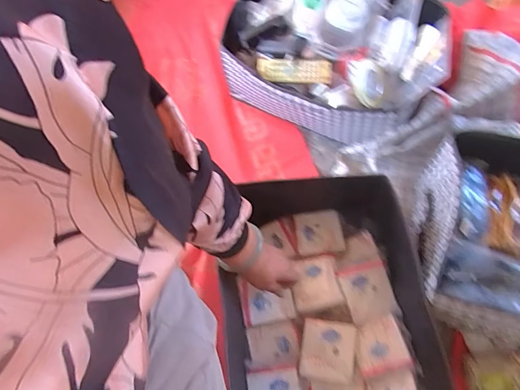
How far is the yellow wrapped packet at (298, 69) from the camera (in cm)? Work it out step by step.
Endpoints: (255, 69), (332, 72)
True size ≈ 15.1 cm
Size in pixels = √((332 - 255)² + (72 - 69)²) = 77 px
Focal length ≈ 380 px
Distance from the camera = focal length × true size / size in pixels = 380 × 15.1 / 77 = 74.5 cm
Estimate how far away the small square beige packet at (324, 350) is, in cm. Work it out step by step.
Endpoints: (328, 320), (328, 382)
True size ≈ 10.3 cm
Size in pixels = 382 - 320 = 62 px
Distance from the camera = focal length × true size / size in pixels = 380 × 10.3 / 62 = 63.1 cm
